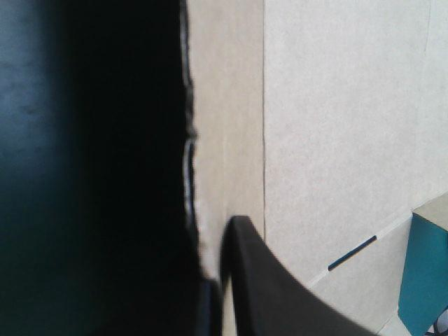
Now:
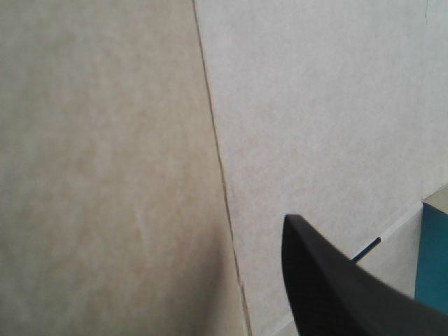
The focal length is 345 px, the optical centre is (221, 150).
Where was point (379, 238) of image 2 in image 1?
[375, 236]
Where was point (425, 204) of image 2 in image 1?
[414, 213]
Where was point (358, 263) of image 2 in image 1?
[356, 255]
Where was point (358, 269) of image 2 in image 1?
on the gripper
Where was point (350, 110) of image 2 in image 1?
[362, 117]
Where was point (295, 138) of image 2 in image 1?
[319, 132]
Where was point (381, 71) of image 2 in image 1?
[388, 89]
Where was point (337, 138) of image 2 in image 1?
[351, 139]
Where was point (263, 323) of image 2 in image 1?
hidden
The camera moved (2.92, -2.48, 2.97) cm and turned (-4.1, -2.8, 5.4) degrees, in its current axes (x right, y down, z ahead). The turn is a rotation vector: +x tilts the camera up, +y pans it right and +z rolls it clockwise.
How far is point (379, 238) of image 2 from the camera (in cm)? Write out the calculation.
In image 1: (375, 236)
Lens distortion: small
With the camera's turn undone = (375, 236) rotated by (4.1, 2.8, -5.4) degrees = (400, 196)
Disparity in y = 196 - 238 = -42 px
Pixels from centre = 196 - 150 = 46 px
Depth = (focal length * move down - pixels from centre * move ahead) / disparity = (345 * (-2.48) - 46 * 2.97) / (-42) = (-855.6 - 136.62) / (-42) = -992.22 / (-42) = 23.6 cm
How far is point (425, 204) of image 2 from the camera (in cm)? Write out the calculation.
In image 1: (414, 213)
Lens distortion: small
With the camera's turn undone = (414, 213) rotated by (4.1, 2.8, -5.4) degrees = (439, 170)
Disparity in y = 170 - 204 = -34 px
Pixels from centre = 170 - 150 = 20 px
Depth = (focal length * move down - pixels from centre * move ahead) / disparity = (345 * (-2.48) - 20 * 2.97) / (-34) = (-855.6 - 59.4) / (-34) = -915 / (-34) = 26.9 cm
